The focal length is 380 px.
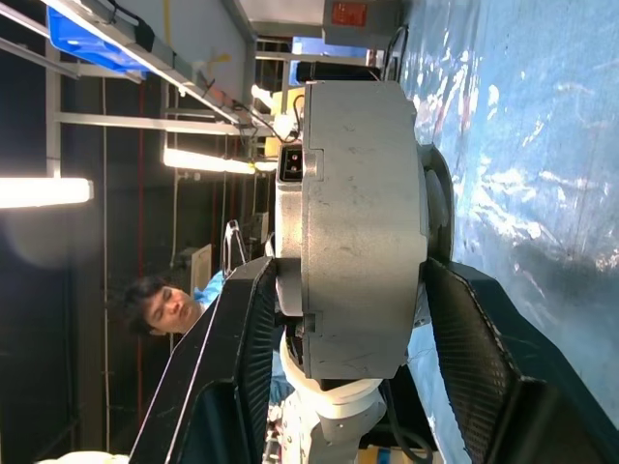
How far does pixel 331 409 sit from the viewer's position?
229mm

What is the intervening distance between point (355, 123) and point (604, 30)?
13.5 cm

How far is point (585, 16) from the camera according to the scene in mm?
167

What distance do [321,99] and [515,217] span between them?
150 mm

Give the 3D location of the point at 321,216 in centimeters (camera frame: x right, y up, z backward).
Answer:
(0.4, 0.5, -8.9)

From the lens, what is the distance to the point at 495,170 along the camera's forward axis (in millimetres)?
238

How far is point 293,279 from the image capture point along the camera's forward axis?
103 millimetres

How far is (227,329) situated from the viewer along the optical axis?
0.228 feet

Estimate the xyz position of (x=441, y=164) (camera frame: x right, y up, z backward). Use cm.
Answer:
(4.0, 2.1, -11.2)

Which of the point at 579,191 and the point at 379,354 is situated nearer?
the point at 379,354

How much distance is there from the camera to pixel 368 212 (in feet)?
0.292

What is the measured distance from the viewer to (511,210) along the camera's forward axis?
210mm

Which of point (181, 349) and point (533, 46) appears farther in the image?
point (533, 46)

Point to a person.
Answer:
(160, 301)

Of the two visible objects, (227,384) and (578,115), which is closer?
(227,384)

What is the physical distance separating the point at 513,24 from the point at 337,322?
0.805 ft

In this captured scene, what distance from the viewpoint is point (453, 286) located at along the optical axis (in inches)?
3.22

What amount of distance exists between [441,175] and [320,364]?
0.065m

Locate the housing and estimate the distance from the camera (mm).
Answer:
(363, 222), 89 mm
